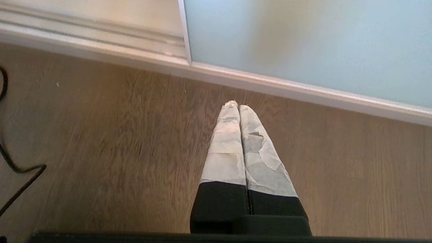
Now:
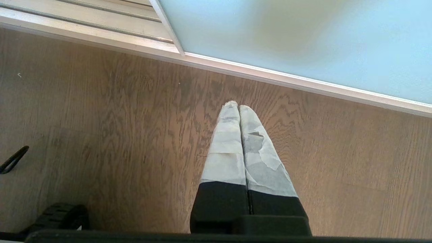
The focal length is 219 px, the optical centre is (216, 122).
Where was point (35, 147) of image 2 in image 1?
[57, 142]
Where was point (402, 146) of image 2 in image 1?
[369, 140]
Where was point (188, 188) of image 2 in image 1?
[190, 178]
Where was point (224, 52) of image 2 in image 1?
[221, 56]
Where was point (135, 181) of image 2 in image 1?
[143, 171]
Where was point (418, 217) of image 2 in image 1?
[397, 204]
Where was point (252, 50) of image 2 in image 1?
[241, 52]
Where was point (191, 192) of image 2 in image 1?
[192, 183]
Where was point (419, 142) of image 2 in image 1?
[382, 137]
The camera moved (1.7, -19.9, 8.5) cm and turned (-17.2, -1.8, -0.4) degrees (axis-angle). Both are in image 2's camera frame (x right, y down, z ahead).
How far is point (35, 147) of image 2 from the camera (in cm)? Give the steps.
Match in image 1: (57, 142)
Lens distortion: small
With the camera's turn undone = (57, 142) rotated by (17.2, 1.8, 0.4) degrees = (65, 75)
Parallax in y = 75 − 147 = -72 px
Pixels from centre = 75 − 122 = -47 px
Depth = (focal length × move down − pixels from centre × move ahead) / parallax = (219 × (-19.9) − (-47) × 8.5) / (-72) = (-4358.1 − (-399.5)) / (-72) = -3958.6 / (-72) = 55.0 cm
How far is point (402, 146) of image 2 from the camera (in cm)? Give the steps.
Match in image 1: (369, 140)
Lens distortion: small
With the camera's turn undone = (369, 140) rotated by (17.2, 1.8, 0.4) degrees = (383, 74)
Parallax in y = 74 − 146 = -72 px
Pixels from centre = 74 − 122 = -48 px
Depth = (focal length × move down − pixels from centre × move ahead) / parallax = (219 × (-19.9) − (-48) × 8.5) / (-72) = (-4358.1 − (-408)) / (-72) = -3950.1 / (-72) = 54.9 cm
